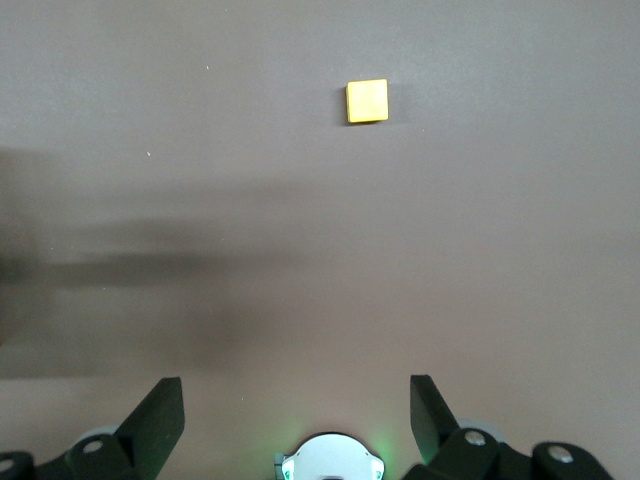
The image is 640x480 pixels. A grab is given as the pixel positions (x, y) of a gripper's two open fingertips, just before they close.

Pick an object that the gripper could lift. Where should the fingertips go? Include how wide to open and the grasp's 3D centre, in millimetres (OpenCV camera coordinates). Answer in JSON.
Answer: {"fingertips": [[339, 104], [392, 100]], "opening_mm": 72, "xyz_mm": [59, -191, 529]}

